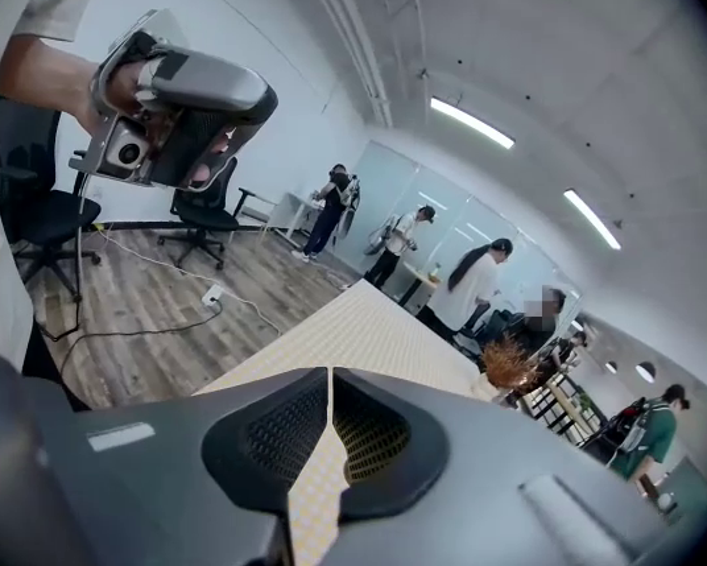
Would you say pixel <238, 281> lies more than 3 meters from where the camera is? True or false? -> False.
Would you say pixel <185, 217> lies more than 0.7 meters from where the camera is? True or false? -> True.
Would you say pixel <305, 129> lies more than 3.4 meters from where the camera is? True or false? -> False.
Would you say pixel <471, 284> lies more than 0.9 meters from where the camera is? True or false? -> True.
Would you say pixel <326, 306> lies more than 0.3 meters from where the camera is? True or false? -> True.
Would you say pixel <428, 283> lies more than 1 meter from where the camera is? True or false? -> True.
